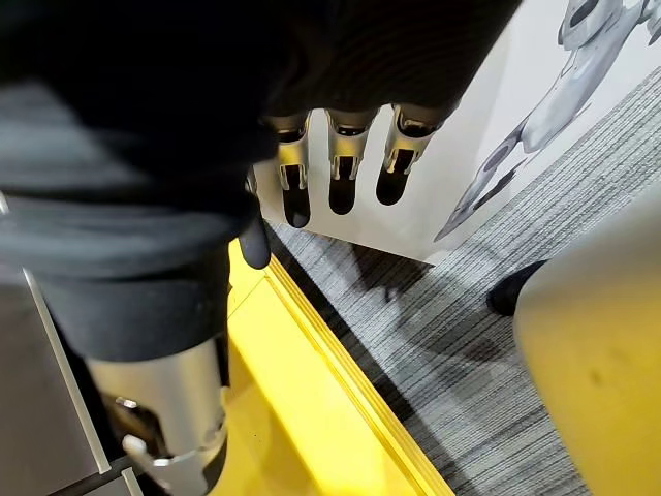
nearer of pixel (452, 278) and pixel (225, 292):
pixel (225, 292)
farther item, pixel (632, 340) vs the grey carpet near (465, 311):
the grey carpet near (465, 311)
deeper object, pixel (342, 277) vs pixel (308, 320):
pixel (342, 277)
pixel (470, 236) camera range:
0.51 m
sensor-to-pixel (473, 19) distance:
0.05 m
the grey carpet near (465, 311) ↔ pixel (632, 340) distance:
0.43 m
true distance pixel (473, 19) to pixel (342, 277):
0.58 m
